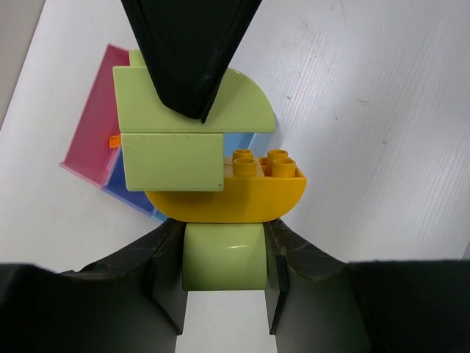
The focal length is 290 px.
Measured horizontally, which is nearer the left border of the photo: the curved yellow-orange lego at pixel (263, 187) or the lime-green lego at pixel (162, 162)?
1. the curved yellow-orange lego
2. the lime-green lego
Answer: 2
If this image were mirrored left-to-right, would the curved yellow-orange lego at pixel (263, 187) then be to the left or right of the lime-green lego at pixel (162, 162)?
1. right
2. left
Answer: 2
